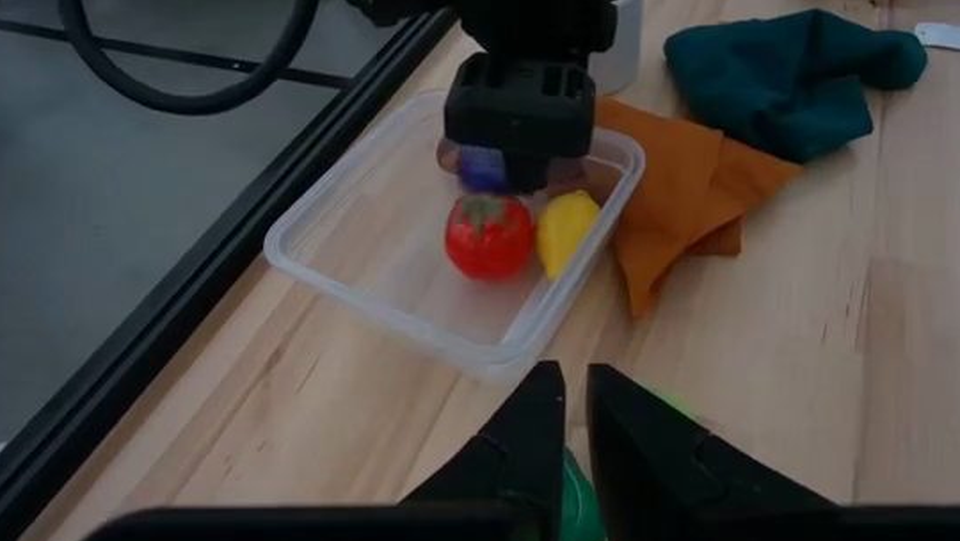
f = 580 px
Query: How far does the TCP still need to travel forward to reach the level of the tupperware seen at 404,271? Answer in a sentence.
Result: I'd say 10.5 in.
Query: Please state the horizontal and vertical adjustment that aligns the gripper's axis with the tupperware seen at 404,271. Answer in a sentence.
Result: Shift 3.5 in to the left and 2.4 in down.
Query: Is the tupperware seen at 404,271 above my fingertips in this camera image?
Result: Yes.
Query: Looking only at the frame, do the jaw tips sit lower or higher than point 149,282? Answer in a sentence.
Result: In the frame, the jaw tips appear lower than point 149,282.
